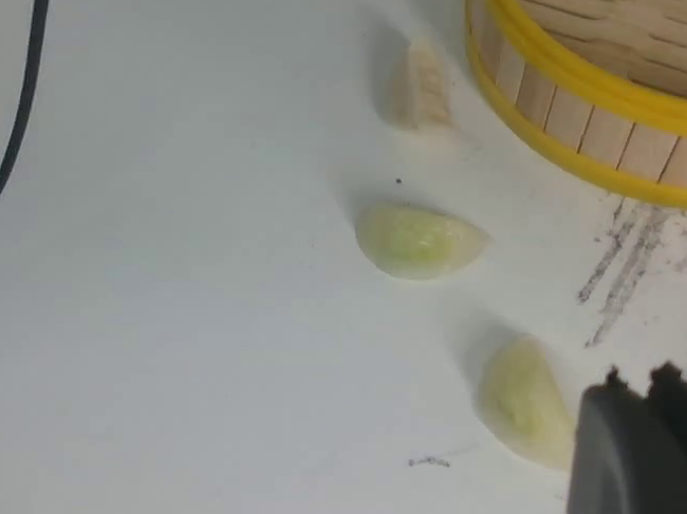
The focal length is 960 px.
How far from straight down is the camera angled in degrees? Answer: 30
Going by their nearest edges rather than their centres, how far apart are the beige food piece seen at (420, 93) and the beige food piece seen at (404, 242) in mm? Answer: 61
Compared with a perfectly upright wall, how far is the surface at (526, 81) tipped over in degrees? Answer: 0
